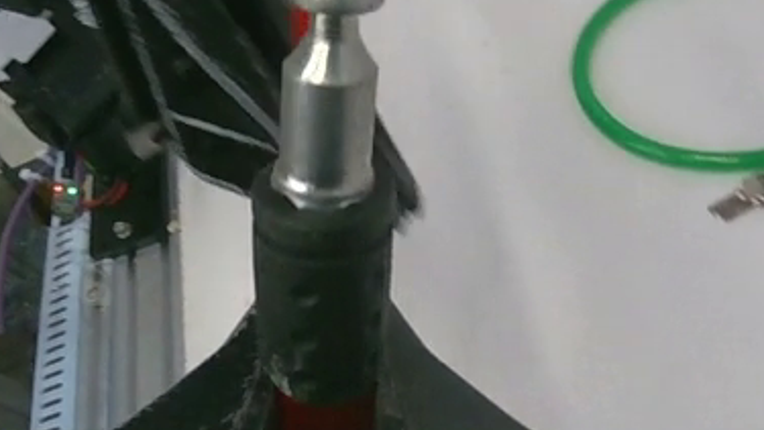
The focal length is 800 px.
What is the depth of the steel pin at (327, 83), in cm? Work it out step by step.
Actual span ≈ 1.0 cm
Opposite edges: (281, 81), (376, 86)
Apparent span = √((376 - 281)² + (86 - 81)²) = 95 px
Distance = focal length · actual span / apparent span = 800 · 1.0 / 95 = 8.4 cm
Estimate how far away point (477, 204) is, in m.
0.531
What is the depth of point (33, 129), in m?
0.595
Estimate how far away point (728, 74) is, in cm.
51.3
